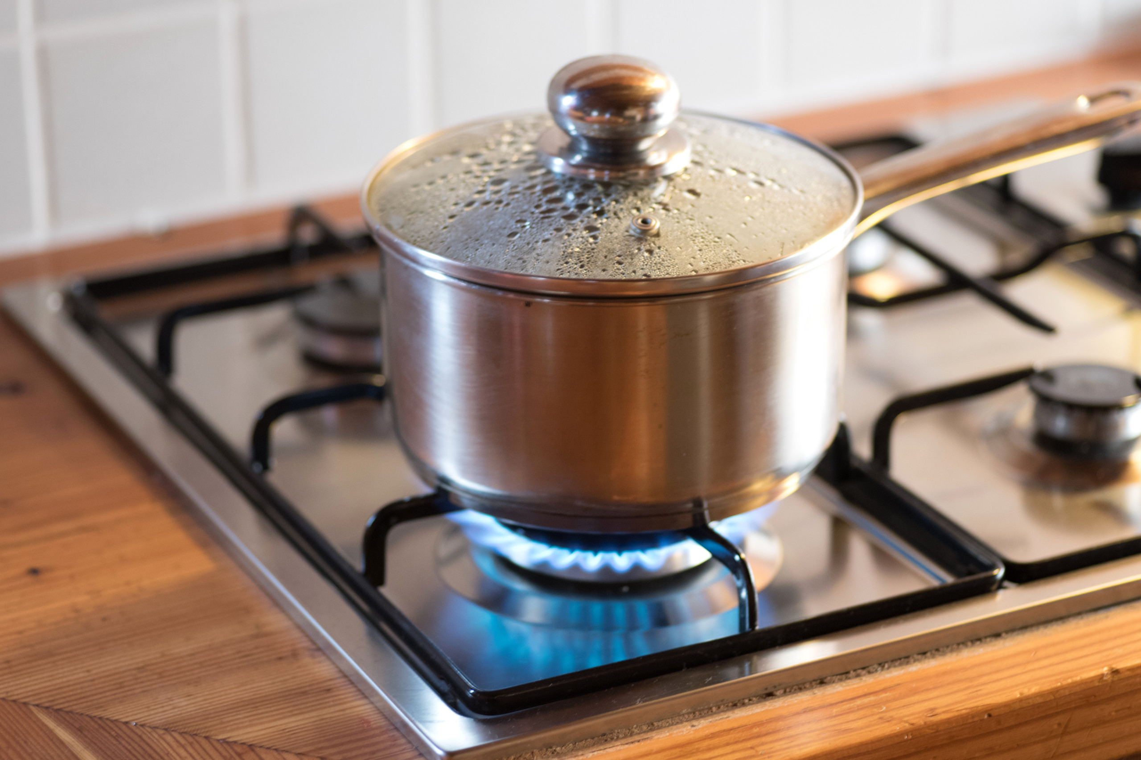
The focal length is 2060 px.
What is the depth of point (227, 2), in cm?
108.2
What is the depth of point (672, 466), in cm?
69.9
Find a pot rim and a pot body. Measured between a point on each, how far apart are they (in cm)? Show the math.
Pot rim: pixel (614, 284), depth ≈ 66.7 cm
Pot body: pixel (615, 395), depth ≈ 68.4 cm
Difference across the image ≈ 3.6 cm
Depth difference = 68.4 - 66.7 = 1.7 cm
Total distance = √(difference across the image² + depth difference²) = √(3.6² + 1.7²) = 4.0 cm
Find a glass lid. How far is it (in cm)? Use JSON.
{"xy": [613, 186], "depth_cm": 72.4}
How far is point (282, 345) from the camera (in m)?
0.995
